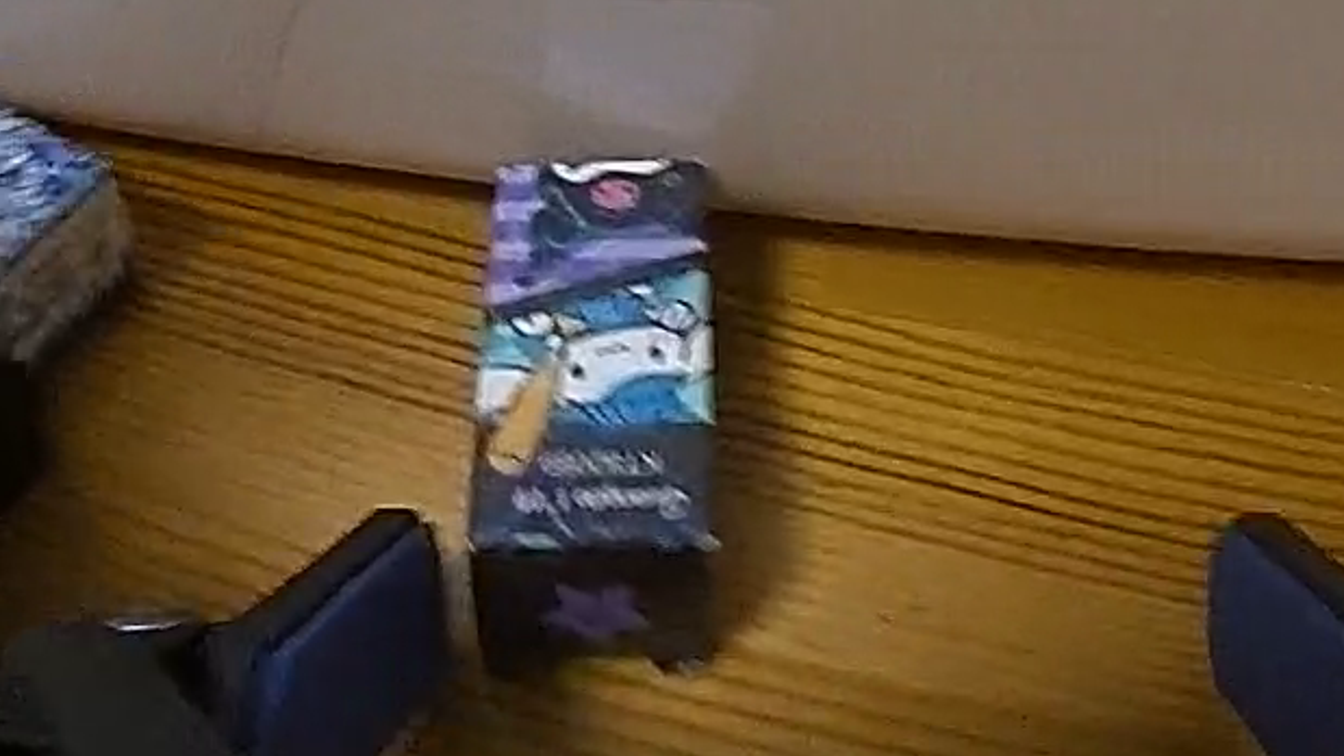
1. is the narrow cartoon-print box located at column 600, row 292 over 0.013 m wide
Return a boolean.
true
